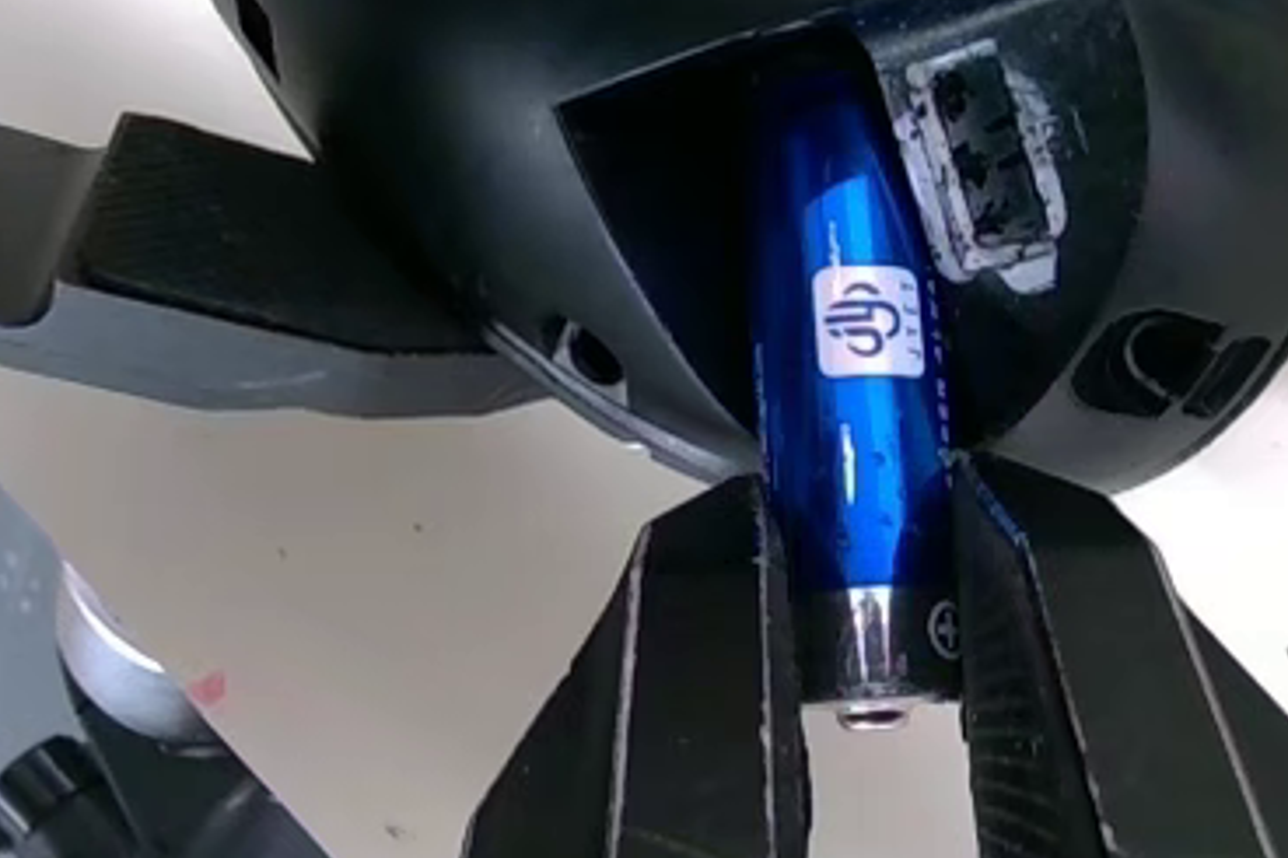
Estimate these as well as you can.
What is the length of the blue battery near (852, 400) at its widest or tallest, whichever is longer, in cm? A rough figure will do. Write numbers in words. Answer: Five centimetres
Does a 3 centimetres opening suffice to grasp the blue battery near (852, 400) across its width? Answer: Yes
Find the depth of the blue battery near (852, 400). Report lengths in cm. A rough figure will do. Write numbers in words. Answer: Ten centimetres
